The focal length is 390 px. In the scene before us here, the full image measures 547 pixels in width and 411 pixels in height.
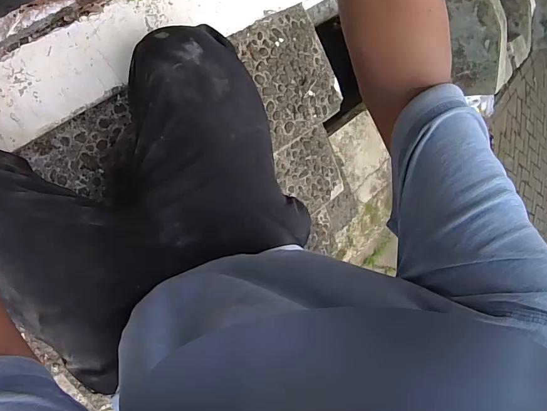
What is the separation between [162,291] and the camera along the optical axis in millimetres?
425

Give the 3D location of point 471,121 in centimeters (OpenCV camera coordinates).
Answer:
(15.0, -5.3, 25.3)

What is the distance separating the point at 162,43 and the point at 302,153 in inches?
23.52

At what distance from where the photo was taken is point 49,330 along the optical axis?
396 mm

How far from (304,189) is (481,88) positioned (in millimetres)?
1481

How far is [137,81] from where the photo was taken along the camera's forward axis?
0.459 meters

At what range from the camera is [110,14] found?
1.627 feet

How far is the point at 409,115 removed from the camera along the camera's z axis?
10.45 inches

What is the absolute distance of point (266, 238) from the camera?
1.777ft

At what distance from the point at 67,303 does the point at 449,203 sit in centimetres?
40.4

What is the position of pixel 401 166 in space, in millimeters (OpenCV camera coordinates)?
(98, -26, 282)

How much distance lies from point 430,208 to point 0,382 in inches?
11.57

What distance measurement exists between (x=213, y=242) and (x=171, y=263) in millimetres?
61

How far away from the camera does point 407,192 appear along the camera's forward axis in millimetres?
279

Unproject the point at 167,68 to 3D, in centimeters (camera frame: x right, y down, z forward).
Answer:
(-12.8, -16.9, 43.9)

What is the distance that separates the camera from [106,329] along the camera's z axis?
0.426m

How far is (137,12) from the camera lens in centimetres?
51.5
